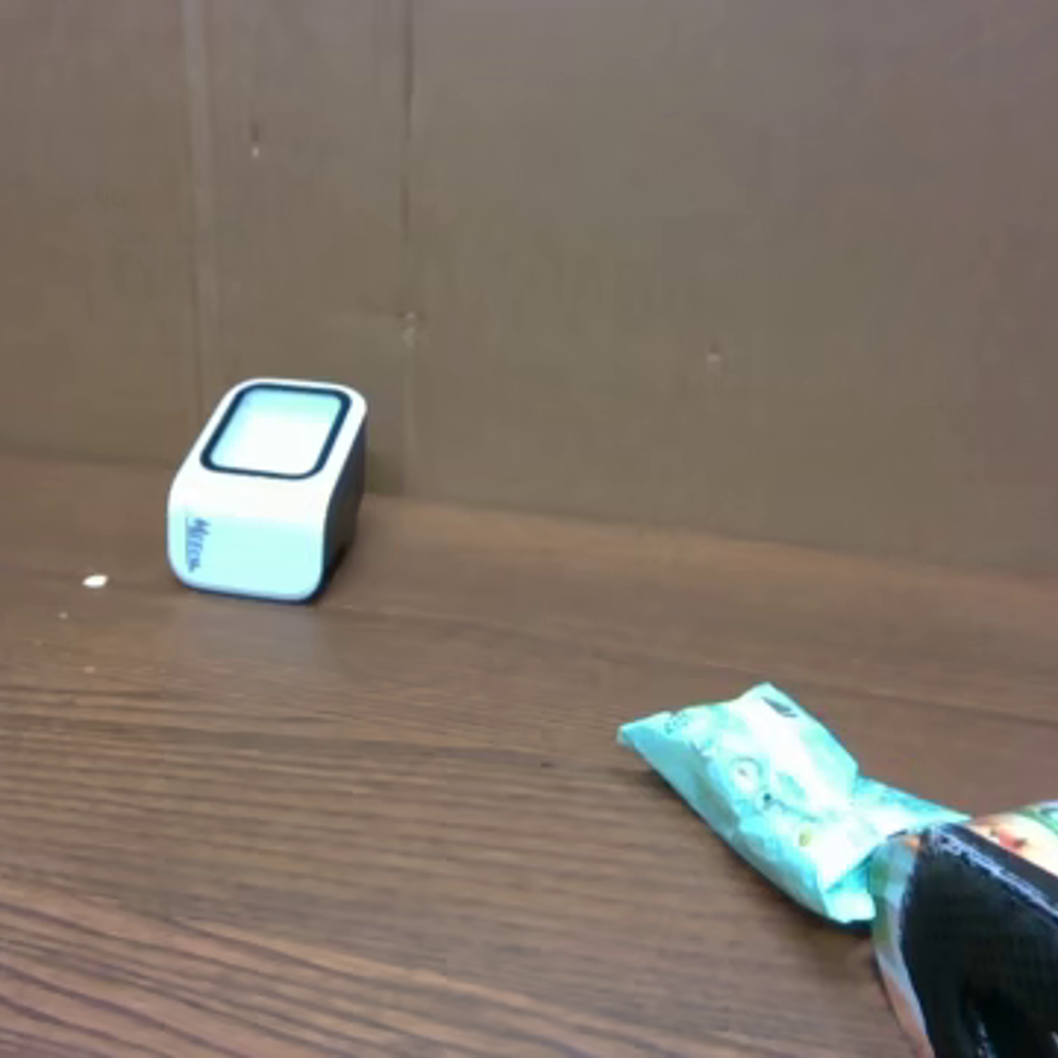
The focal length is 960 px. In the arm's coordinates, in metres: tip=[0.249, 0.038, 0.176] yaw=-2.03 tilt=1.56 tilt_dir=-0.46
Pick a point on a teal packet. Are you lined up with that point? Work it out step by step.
Teal packet: pixel (750, 759)
Going straight down, the gripper lands: below the image
Error right in the image ≈ 0.121 m
Error up in the image ≈ 0.213 m
Image right, in the arm's axes = (cos(yaw), sin(yaw)) = (cos(-2.03), sin(-2.03)) = (-0.443, -0.896)
Image up, in the arm's axes = (-sin(yaw), cos(yaw)) = (0.896, -0.443)
Move = error right * image right + error up * image up = 0.121 * (-0.443, -0.896) + 0.213 * (0.896, -0.443) = (0.137, -0.203) m
Target = tip + move = (0.249, 0.038) + (0.137, -0.203) = (0.386, -0.165) m
Distance to move = sqrt(0.137^2 + (-0.203)^2) = 0.245 m
Lined up (within 0.02 m)? 0.245 >= 0.02, so no
